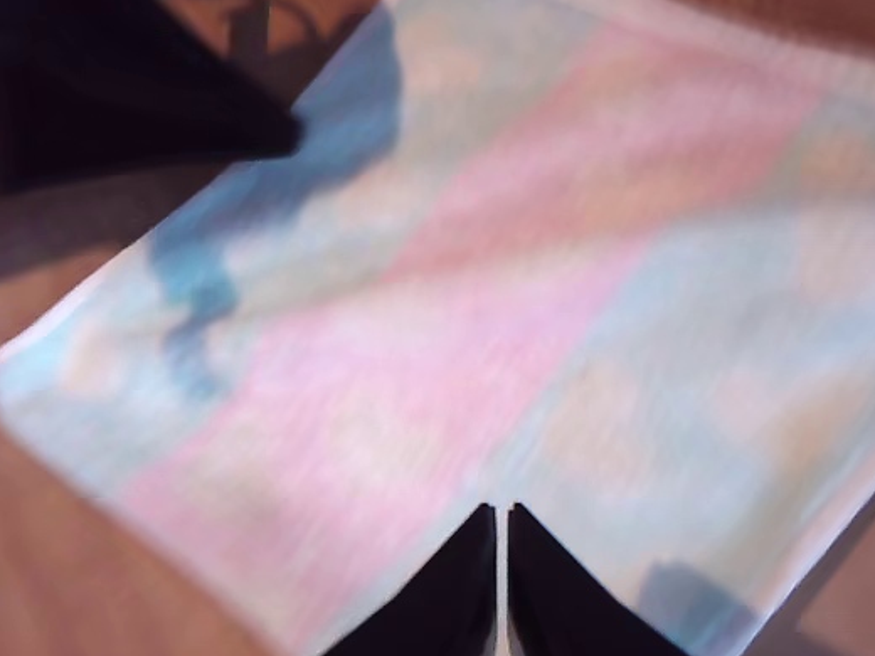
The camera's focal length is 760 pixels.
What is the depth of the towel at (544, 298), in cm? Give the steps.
Real span: about 23.6 cm
Endpoints: (258, 631), (770, 37)
Span in pixels = sqrt((770 - 258)^2 + (631 - 37)^2) = 784 px
Depth = focal length * real span / span in pixels = 760 * 23.6 / 784 = 22.9 cm
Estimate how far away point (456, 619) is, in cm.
9.0
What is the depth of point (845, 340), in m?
0.199
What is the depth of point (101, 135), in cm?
21.7
